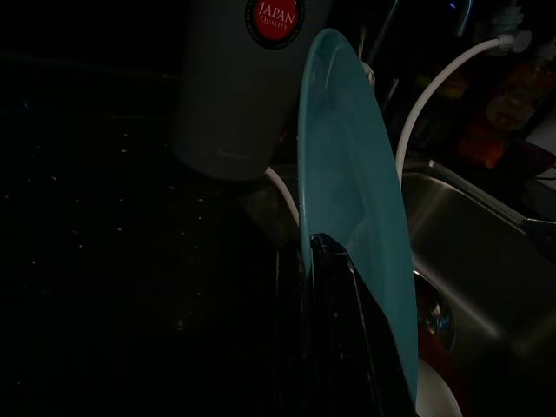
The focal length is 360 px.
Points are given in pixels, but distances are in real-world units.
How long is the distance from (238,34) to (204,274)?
7.85 inches

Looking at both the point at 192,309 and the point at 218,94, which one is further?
the point at 218,94

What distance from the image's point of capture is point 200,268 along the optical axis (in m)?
0.257

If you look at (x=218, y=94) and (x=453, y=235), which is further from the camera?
(x=453, y=235)

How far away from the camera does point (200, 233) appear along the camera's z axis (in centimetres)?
28.9

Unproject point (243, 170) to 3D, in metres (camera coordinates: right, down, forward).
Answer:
(-0.040, -0.037, 0.378)

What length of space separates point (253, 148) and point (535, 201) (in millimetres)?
599

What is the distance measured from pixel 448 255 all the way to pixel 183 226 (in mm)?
446

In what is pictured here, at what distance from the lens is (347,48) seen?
0.180 meters

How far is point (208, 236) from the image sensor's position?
0.950 ft

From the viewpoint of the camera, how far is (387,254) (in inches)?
8.74

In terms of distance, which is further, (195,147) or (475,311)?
(475,311)

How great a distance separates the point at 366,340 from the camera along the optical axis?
6.6 centimetres

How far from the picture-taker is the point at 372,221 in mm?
220

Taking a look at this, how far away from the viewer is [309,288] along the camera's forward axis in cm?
8.4

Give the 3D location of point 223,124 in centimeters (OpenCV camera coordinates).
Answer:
(-5.6, -7.9, 34.6)

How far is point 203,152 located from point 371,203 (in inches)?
8.04

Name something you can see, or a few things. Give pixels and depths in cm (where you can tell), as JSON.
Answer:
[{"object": "white hose", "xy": [433, 88]}, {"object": "grey canister", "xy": [234, 88], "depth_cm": 32.4}]
